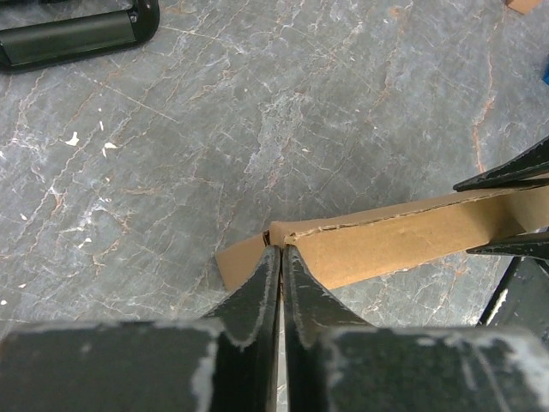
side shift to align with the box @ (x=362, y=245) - 37 mm to the right
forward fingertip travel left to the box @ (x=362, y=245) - 13 mm
